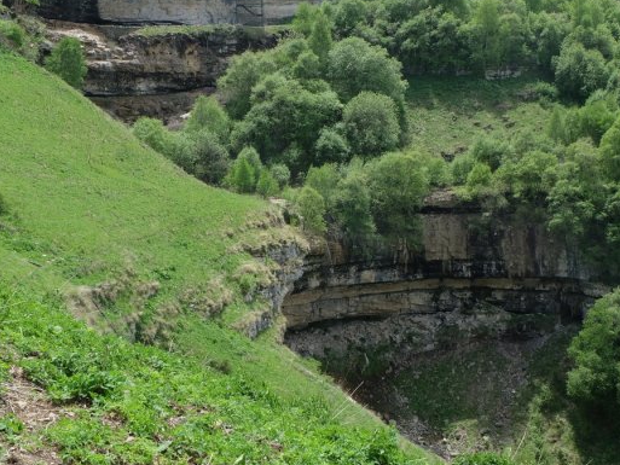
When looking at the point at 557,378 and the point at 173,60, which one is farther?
the point at 173,60

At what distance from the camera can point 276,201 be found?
149 feet

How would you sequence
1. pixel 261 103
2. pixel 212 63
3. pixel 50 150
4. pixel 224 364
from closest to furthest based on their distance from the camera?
pixel 224 364 → pixel 50 150 → pixel 261 103 → pixel 212 63

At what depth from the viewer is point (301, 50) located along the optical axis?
58.9 meters

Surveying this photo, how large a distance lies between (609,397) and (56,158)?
25.8 meters

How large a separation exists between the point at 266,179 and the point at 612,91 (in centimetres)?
2471

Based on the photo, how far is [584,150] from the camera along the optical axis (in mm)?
48270

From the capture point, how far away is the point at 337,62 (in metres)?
56.7

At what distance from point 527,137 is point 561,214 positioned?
18.1ft

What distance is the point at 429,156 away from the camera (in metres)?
52.6

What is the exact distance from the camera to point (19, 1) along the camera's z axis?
6246 centimetres

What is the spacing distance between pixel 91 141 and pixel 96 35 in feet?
81.4

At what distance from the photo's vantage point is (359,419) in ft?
94.7

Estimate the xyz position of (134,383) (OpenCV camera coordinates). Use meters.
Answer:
(-2.93, 2.53, 16.08)

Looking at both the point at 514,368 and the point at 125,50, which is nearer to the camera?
the point at 514,368

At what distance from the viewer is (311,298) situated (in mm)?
48666

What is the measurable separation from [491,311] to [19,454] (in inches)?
1640

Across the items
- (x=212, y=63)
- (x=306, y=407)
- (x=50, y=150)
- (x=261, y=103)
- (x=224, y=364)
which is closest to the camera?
(x=306, y=407)

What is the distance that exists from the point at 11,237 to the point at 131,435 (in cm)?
1689

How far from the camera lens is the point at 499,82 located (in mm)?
63907

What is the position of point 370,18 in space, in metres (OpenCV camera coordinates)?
(4.27, -15.12, 66.33)

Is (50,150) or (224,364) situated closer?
(224,364)

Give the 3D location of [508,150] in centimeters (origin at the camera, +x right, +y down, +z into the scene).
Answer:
(1084, -449, 5111)
